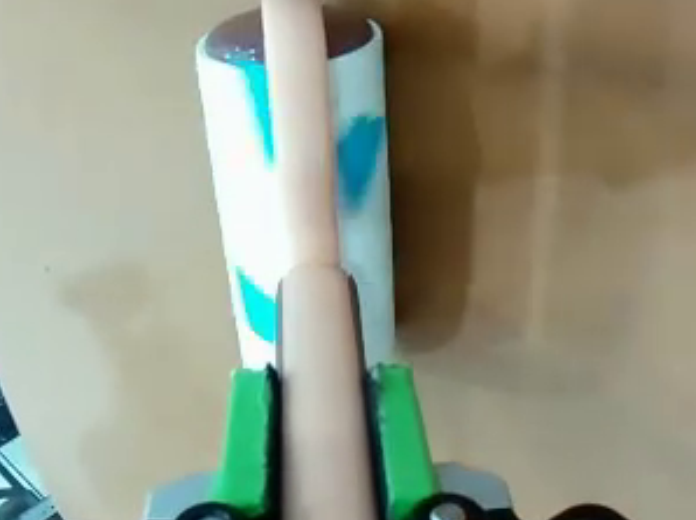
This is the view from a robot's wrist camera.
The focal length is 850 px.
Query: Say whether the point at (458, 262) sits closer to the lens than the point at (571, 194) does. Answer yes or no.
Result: no
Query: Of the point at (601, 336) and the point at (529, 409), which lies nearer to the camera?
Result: the point at (601, 336)
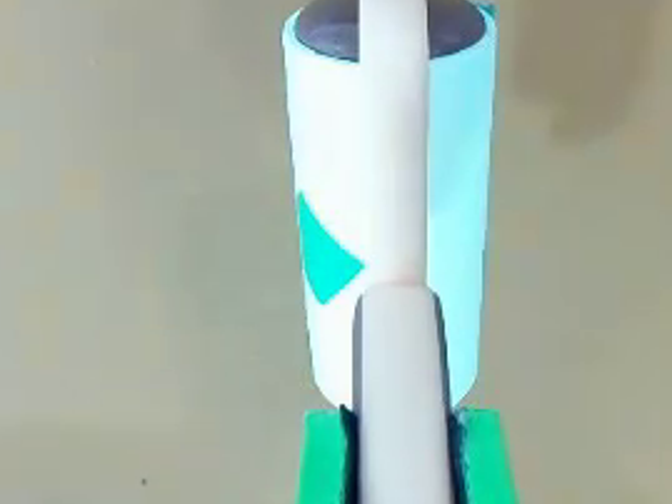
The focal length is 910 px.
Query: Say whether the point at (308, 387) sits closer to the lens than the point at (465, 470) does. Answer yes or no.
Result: no
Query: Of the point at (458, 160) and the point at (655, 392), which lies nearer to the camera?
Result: the point at (458, 160)
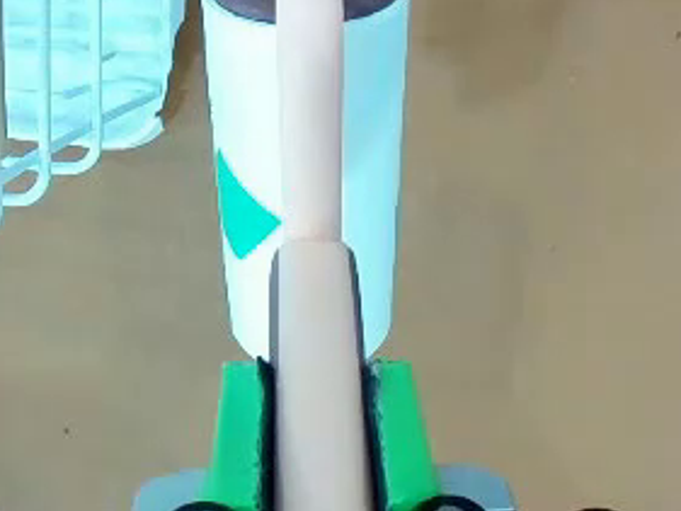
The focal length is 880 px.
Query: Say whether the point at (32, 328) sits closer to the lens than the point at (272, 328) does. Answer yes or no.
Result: no
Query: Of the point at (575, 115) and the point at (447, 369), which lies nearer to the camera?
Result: the point at (575, 115)
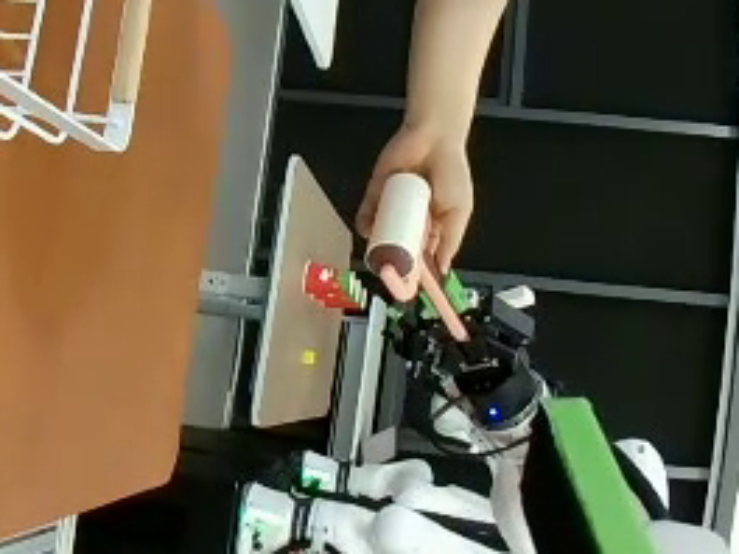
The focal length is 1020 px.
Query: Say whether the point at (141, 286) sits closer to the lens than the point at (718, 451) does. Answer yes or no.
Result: yes
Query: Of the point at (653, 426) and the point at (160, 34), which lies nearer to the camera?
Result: the point at (160, 34)
